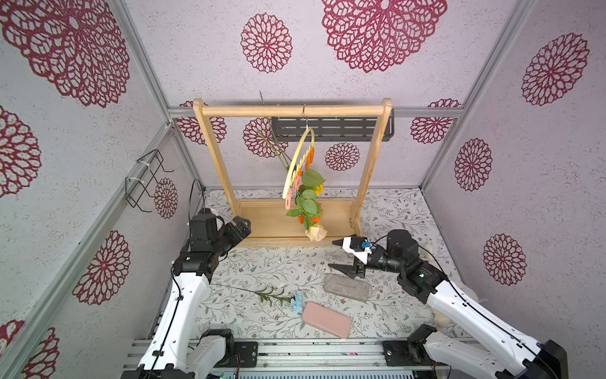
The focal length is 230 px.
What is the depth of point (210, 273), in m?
0.544
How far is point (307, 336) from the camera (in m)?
0.795
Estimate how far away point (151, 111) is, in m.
0.886
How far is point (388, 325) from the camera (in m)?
0.814
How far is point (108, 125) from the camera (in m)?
0.679
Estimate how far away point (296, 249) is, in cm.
100.7
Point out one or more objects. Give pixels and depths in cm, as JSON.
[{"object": "blue flower with stem", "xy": [297, 298], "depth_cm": 82.2}, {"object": "pink case", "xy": [329, 321], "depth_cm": 80.7}, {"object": "orange clothes peg top", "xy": [311, 153], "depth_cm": 95.8}]
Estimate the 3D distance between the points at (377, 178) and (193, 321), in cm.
107.1
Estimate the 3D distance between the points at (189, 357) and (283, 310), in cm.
36.7
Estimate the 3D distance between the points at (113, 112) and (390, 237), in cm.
86.2
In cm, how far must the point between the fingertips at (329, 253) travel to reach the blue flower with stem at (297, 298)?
25.2
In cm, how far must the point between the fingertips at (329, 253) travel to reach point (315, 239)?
14.7
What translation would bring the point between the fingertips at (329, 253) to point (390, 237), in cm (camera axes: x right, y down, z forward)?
13.1, -6.0, -11.8
